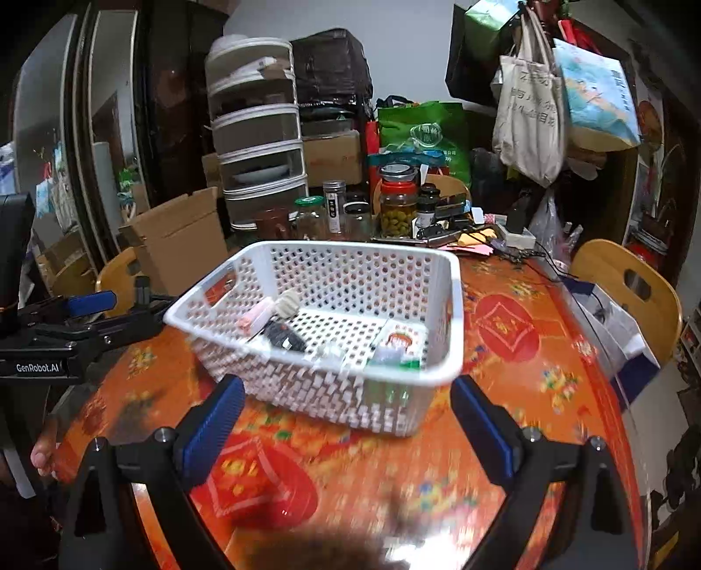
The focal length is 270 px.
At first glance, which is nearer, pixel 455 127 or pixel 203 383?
pixel 203 383

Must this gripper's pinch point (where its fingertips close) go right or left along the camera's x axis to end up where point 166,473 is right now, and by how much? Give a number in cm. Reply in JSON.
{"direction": "left", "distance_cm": 5.3}

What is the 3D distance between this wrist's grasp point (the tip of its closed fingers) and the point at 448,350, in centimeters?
9.9

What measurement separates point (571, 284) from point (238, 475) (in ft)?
2.403

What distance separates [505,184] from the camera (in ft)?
3.107

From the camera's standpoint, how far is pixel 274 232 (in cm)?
58.3

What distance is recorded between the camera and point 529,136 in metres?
0.541

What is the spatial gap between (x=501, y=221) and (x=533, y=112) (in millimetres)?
368

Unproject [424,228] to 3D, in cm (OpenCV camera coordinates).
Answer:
(18.7, -17.7, 62.0)

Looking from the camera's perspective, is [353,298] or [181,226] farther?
[181,226]

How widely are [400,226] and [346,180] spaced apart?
1.660 ft

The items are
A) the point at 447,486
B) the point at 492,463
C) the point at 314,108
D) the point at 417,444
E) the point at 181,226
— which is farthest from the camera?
the point at 314,108

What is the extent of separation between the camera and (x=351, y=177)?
39.72 inches

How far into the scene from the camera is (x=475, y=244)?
1.868ft

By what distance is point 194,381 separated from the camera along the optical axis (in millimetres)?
339

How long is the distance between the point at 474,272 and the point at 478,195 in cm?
70.3

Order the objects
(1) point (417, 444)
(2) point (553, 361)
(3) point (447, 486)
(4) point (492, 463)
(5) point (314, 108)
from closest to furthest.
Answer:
(4) point (492, 463)
(3) point (447, 486)
(1) point (417, 444)
(2) point (553, 361)
(5) point (314, 108)

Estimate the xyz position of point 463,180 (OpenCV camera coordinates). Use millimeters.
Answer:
(486, -504, 972)

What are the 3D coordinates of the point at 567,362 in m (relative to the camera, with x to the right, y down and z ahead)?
(0.330, 0.092, 0.296)

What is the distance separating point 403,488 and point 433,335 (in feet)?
0.687

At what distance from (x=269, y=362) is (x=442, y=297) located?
0.741 feet

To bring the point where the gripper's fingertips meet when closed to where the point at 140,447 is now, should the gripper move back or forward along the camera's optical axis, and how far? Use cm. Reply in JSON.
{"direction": "back", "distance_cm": 7.1}

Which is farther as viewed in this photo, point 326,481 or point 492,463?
point 326,481

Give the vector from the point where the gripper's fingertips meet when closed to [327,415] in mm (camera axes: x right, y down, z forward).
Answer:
(-21, 82, 132)

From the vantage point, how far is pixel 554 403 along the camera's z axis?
251mm

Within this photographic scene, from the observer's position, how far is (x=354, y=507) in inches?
7.83

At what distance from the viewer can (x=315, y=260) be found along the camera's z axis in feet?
1.311
